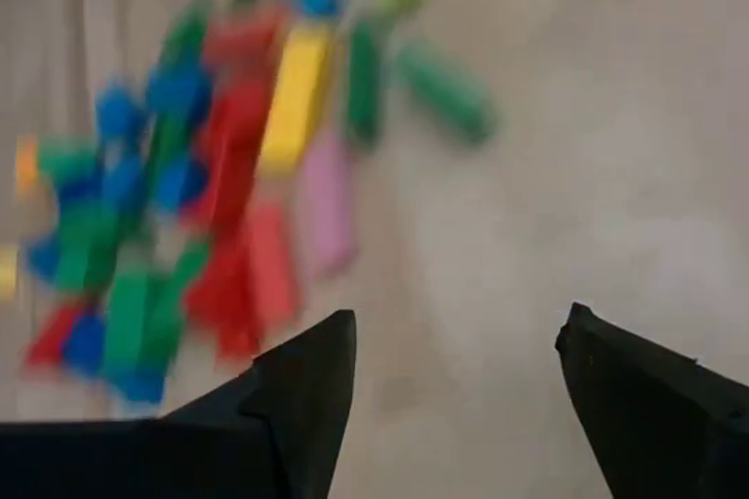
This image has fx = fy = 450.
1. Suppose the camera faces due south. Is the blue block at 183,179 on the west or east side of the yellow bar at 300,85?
east
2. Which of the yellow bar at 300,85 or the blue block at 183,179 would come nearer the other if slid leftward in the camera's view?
the yellow bar
